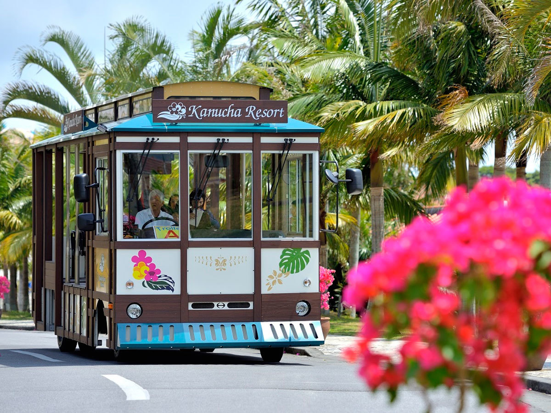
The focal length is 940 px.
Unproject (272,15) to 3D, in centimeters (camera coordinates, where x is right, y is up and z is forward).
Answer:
(-8, 481, 2359)

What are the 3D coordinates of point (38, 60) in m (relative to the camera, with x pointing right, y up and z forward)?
(-6.81, 4.19, 26.91)

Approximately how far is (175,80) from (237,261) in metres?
14.7

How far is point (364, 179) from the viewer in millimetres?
23656

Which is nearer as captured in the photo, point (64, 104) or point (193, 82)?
point (193, 82)

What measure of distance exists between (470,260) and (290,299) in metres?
8.51

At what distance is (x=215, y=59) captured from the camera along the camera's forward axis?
2570cm

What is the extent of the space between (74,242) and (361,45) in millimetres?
9704

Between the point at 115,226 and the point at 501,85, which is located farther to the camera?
the point at 501,85

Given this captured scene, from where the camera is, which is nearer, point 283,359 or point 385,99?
point 283,359

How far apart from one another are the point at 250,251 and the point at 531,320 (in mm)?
8314

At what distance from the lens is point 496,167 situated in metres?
18.0

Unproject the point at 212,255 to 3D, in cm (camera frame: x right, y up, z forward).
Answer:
(-79, -61, 1177)

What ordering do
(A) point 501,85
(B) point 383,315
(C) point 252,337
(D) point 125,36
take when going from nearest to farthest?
1. (B) point 383,315
2. (C) point 252,337
3. (A) point 501,85
4. (D) point 125,36

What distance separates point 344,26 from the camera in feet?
71.8

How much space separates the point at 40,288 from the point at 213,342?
505 centimetres

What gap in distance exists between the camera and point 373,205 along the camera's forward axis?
2144 cm

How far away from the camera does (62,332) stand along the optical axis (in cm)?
1394

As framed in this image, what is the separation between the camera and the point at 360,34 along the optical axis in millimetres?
21766

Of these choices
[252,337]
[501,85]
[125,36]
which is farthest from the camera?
[125,36]

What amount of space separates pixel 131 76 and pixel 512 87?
459 inches

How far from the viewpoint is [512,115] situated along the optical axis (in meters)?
15.4

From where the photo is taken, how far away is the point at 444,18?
1611 centimetres
